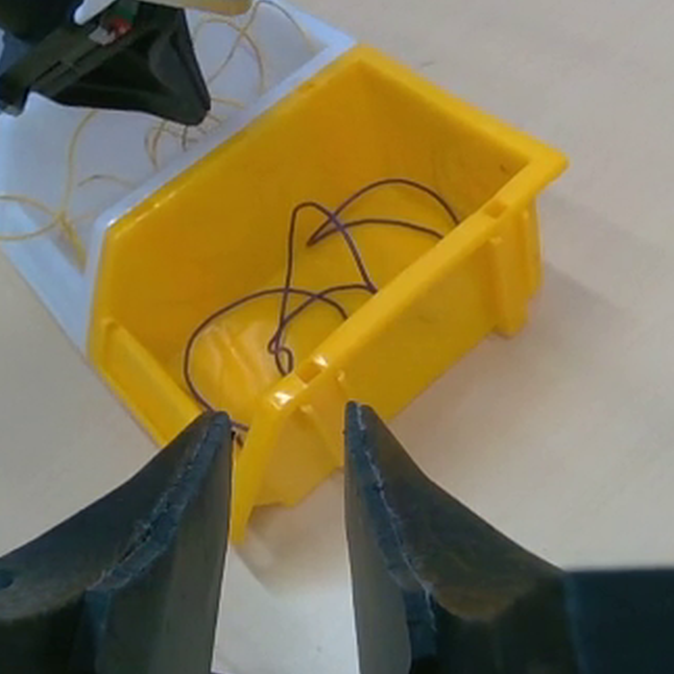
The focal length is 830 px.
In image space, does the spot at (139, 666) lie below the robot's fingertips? yes
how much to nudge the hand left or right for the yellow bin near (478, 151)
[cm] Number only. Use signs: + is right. 7.0
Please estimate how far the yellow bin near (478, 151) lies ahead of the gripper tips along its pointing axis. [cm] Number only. 17.7
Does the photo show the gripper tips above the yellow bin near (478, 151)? no
